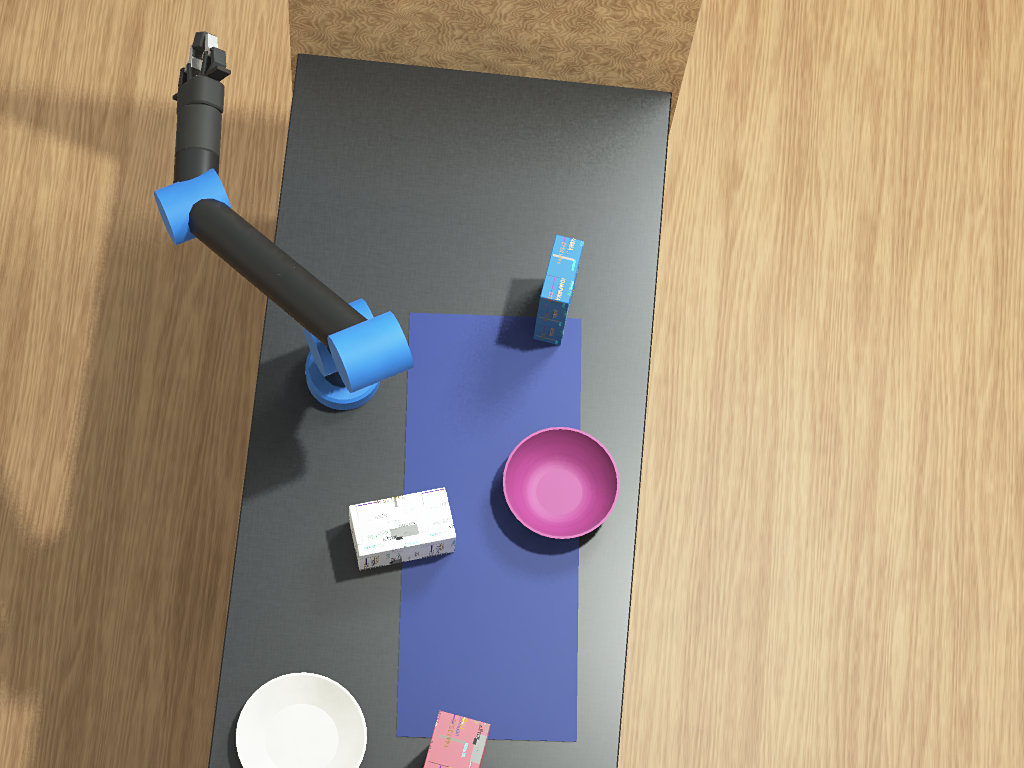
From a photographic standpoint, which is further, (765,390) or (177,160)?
(765,390)

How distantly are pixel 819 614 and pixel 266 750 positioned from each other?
110.3cm

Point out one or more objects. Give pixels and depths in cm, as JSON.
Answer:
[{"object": "bowl", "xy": [561, 482], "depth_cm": 396.0}]

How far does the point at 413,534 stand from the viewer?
3.858 metres

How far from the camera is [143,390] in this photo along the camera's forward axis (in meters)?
4.659

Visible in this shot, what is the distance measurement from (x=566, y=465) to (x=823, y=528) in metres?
0.797

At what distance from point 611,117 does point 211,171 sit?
22.93 inches

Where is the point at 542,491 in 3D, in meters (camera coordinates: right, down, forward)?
(0.040, 0.141, 3.955)

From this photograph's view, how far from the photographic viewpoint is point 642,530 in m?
4.627

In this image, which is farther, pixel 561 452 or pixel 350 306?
pixel 561 452

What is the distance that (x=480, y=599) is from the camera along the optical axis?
3.907 meters

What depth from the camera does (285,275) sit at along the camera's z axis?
3.757m

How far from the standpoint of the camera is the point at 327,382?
395.7cm

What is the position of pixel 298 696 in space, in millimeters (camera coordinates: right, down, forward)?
(-272, 398, 3846)

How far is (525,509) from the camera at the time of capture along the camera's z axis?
12.915ft

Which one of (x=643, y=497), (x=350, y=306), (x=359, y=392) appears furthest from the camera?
(x=643, y=497)

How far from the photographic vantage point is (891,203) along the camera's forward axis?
4825mm

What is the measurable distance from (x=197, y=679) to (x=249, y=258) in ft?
3.110
